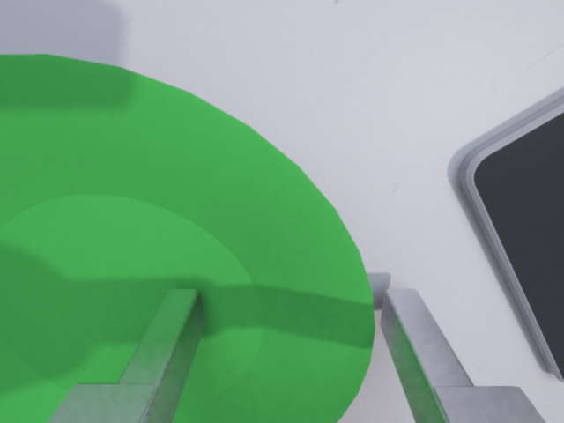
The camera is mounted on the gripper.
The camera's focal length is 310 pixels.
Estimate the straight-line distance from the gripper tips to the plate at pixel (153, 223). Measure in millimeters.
It's 68mm.
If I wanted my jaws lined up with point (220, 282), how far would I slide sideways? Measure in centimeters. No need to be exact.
For point (220, 282): 3cm left.
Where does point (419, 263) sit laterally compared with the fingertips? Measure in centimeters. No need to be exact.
Roughly 6cm right for point (419, 263).
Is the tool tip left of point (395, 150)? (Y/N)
Y
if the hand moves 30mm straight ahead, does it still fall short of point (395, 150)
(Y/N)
N
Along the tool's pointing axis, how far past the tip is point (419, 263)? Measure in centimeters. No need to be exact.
1cm or so.
